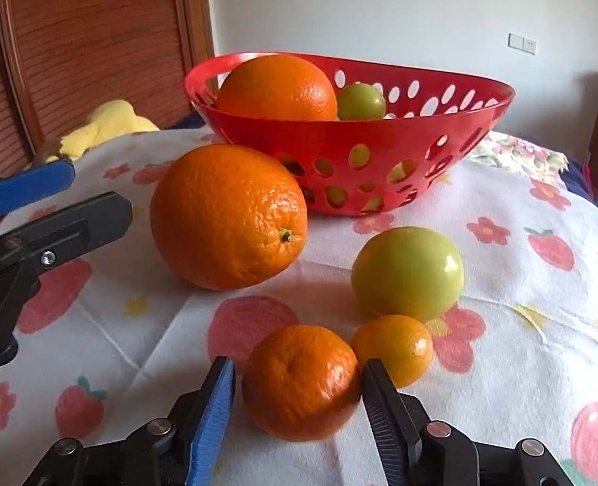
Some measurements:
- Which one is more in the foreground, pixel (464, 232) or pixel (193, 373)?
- pixel (193, 373)
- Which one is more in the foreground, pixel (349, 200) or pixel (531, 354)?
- pixel (531, 354)
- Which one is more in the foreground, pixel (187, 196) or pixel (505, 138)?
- pixel (187, 196)
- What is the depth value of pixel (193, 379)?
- 5.6 inches
